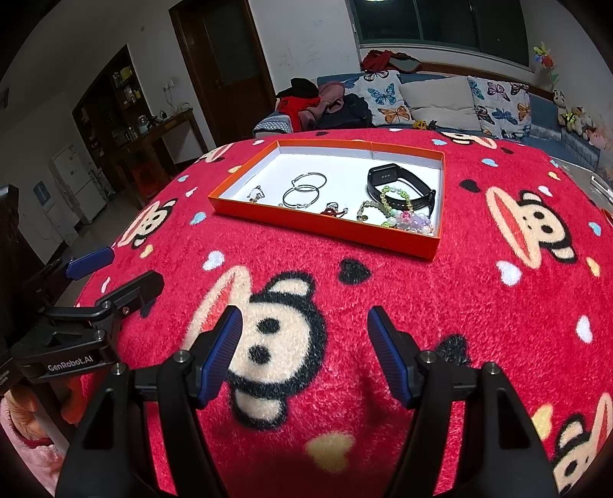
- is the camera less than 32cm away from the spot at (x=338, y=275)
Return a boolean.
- true
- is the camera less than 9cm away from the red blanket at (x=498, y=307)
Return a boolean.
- false
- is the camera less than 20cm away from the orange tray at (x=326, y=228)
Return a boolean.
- false
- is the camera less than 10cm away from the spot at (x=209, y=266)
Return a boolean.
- false
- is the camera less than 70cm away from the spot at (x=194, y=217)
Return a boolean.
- true
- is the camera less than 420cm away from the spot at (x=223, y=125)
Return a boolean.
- true
